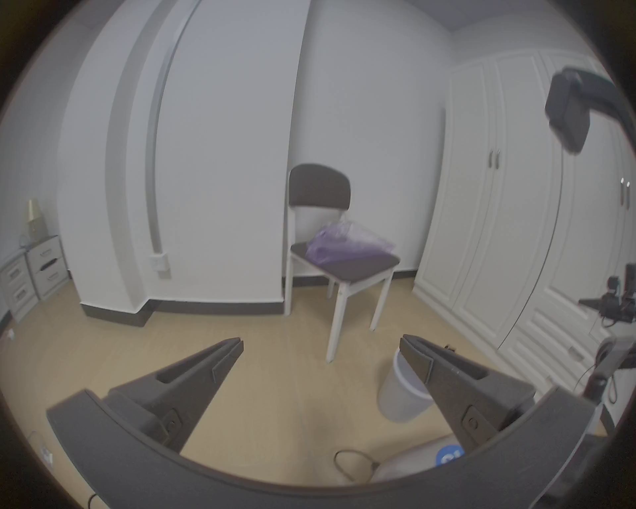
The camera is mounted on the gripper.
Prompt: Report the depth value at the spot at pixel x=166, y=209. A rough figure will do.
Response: 61 cm

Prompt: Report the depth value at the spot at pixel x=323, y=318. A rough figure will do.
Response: 96 cm

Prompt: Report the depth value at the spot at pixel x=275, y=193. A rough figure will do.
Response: 72 cm

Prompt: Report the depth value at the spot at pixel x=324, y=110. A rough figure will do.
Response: 85 cm

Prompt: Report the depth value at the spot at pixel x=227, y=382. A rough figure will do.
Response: 52 cm

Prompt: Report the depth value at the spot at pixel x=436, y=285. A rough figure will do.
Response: 108 cm

